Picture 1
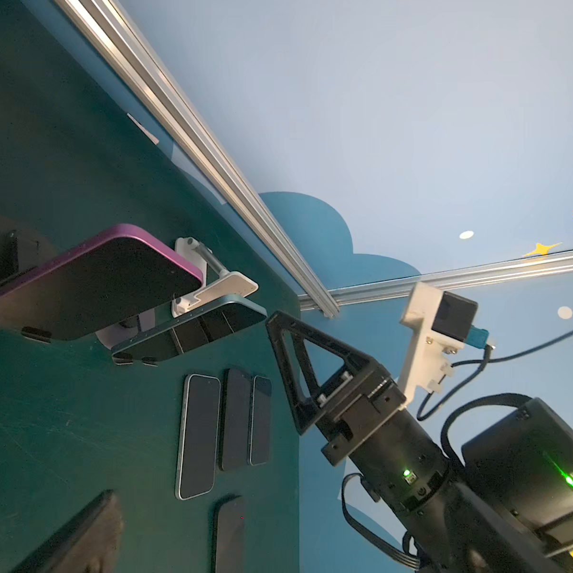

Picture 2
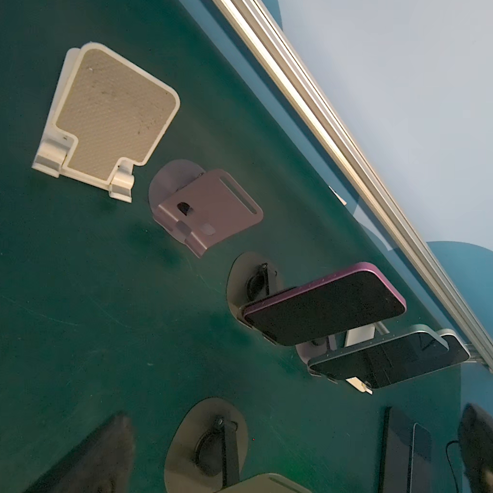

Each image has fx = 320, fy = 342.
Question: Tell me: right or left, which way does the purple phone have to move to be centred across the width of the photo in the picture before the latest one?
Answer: Right

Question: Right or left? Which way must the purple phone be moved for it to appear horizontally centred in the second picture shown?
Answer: Left

